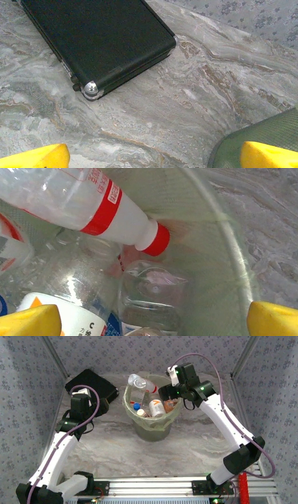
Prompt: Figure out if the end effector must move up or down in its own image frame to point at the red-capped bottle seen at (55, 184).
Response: Up.

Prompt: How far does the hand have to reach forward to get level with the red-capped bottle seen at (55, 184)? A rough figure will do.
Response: 7 centimeters.

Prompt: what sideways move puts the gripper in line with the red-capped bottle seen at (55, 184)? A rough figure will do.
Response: Left by 6 centimeters.

